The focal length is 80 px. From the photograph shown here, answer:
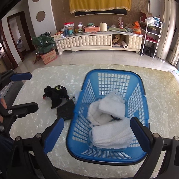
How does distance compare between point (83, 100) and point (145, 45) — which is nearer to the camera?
point (83, 100)

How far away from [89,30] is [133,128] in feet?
5.175

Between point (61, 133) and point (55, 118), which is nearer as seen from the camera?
point (61, 133)

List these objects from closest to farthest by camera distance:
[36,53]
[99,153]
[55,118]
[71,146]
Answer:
[71,146] < [99,153] < [55,118] < [36,53]

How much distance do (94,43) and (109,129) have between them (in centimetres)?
156.7

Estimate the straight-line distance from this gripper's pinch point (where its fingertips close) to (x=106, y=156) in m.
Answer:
0.116

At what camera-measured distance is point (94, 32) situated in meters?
1.249

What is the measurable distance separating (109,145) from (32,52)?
12.732 feet

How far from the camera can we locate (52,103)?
0.370 m

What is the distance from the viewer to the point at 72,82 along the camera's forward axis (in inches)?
17.58

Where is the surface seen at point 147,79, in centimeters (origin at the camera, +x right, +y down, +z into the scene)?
(32.0, -6.1, 39.0)

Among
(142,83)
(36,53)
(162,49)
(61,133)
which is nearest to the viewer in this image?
(142,83)

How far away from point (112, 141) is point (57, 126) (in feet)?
0.587

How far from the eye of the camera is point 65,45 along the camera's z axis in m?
1.528

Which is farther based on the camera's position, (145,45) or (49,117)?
(145,45)

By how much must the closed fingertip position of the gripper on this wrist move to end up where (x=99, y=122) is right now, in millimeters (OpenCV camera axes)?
(19, 72, 149)

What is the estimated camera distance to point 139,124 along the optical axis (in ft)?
0.253

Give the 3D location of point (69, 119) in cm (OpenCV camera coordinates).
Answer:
(-7.9, 11.4, 30.6)

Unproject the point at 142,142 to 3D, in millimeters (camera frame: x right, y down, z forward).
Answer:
(53, 54, 62)

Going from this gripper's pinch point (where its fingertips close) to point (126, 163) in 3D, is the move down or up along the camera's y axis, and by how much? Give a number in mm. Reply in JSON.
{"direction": "down", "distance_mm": 95}

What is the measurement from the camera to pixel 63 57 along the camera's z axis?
1576 millimetres

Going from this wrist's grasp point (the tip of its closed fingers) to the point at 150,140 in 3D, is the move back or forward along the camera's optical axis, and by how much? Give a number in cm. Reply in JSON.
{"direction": "back", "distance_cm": 7.6}

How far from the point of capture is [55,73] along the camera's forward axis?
530mm

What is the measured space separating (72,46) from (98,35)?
22.94 inches

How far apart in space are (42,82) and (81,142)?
1.481 feet

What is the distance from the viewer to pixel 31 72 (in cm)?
151.9

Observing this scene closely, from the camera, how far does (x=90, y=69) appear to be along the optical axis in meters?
0.495
